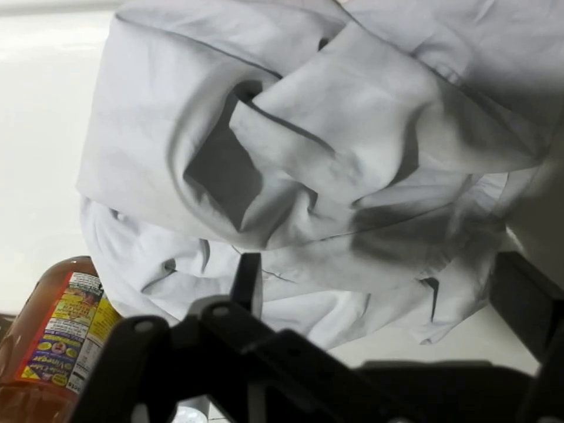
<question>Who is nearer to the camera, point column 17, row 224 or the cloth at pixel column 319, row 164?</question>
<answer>the cloth at pixel column 319, row 164</answer>
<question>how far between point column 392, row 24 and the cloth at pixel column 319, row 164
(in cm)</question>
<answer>9 centimeters</answer>
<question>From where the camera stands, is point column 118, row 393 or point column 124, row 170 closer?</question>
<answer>point column 118, row 393</answer>
